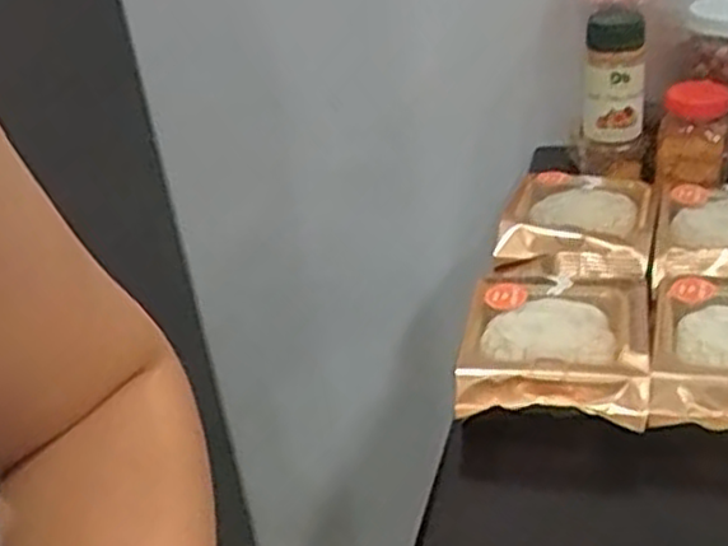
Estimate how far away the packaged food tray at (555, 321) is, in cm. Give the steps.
Opposite edges: (458, 348), (649, 348)
Real size ≈ 10.8 cm
Size in pixels = 649 − 458 = 191 px
Focal length ≈ 900 px
Distance from the camera = focal length × real size ÷ size in pixels = 900 × 10.8 ÷ 191 = 50.9 cm
